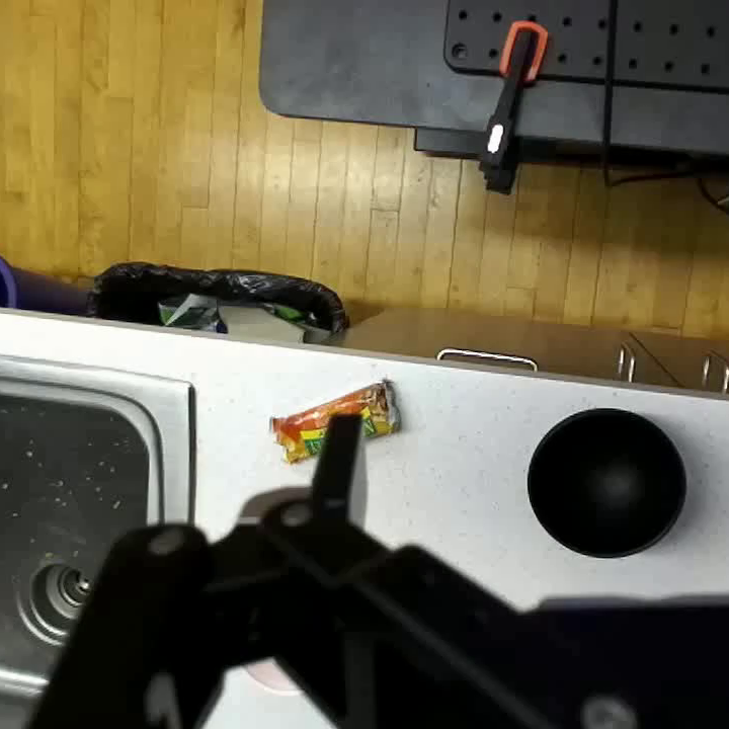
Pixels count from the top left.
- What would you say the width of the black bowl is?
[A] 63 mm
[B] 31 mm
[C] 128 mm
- C
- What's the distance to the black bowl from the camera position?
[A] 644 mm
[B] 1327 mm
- A
